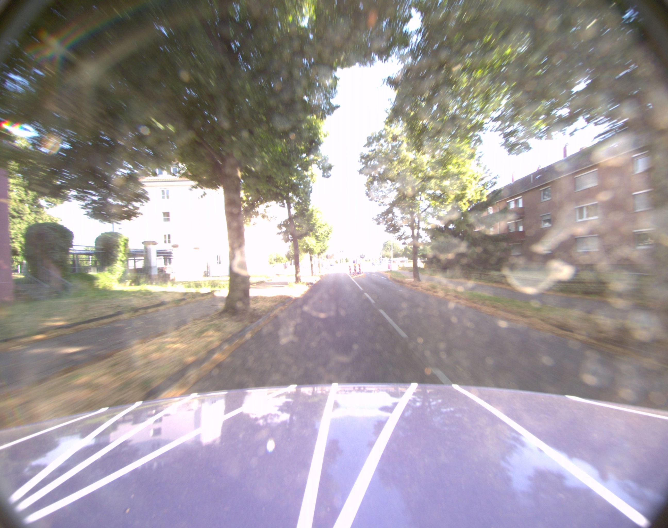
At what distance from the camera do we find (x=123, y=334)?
5.68m

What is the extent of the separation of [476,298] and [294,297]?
802cm

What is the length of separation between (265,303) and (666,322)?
10.2m

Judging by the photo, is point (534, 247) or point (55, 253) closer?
point (55, 253)

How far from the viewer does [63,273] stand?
1309cm

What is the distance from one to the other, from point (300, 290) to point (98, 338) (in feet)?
30.7

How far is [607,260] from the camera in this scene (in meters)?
19.1

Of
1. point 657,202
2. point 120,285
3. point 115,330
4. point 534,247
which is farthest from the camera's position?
point 534,247

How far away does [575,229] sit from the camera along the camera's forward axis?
2158 cm

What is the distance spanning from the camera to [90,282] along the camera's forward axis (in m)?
14.3

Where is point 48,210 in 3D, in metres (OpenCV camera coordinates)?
(-31.52, -6.19, 25.81)

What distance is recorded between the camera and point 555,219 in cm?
2354

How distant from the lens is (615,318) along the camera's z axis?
20.1 ft

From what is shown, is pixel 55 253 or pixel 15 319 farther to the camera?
pixel 55 253

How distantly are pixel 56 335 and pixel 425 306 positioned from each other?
1047 cm

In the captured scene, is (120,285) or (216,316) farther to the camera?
(120,285)

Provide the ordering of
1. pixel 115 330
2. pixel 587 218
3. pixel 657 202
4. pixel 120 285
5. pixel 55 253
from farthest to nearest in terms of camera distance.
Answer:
pixel 587 218 → pixel 120 285 → pixel 55 253 → pixel 115 330 → pixel 657 202

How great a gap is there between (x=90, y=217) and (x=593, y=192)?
33.0 metres

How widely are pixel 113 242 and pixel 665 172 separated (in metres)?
23.6

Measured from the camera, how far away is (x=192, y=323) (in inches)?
260

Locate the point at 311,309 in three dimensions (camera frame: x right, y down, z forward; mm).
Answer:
(-883, 1611, 8791)

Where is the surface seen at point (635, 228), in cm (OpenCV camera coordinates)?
(2209, -283, 1726)

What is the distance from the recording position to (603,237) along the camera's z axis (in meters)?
19.3
